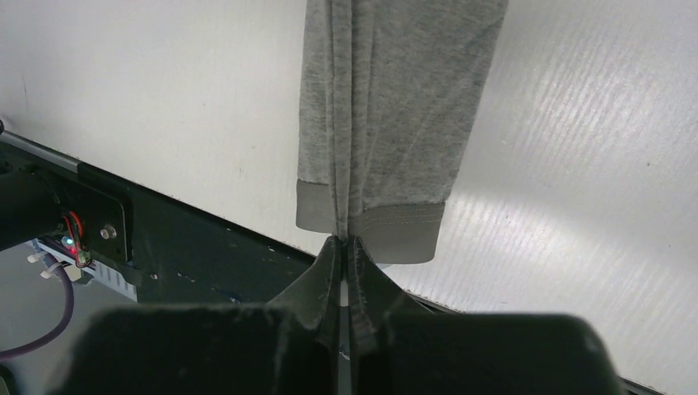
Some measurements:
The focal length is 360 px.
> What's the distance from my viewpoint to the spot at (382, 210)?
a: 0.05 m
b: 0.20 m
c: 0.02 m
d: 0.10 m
b
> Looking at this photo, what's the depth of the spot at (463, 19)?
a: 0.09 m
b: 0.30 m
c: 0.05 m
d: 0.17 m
d
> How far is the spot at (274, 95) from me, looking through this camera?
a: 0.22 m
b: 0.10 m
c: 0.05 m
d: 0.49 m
a
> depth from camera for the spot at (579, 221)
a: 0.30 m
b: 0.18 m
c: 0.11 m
b
